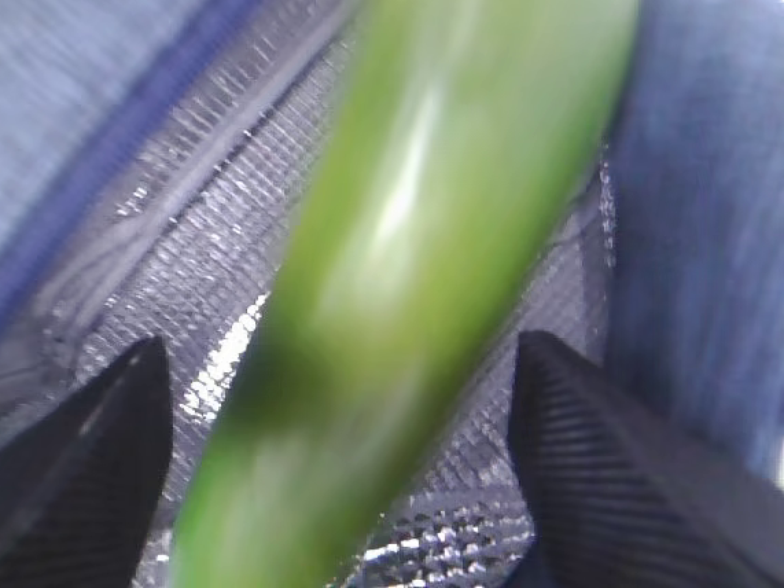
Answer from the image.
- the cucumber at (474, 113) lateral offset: 1.9 centimeters right
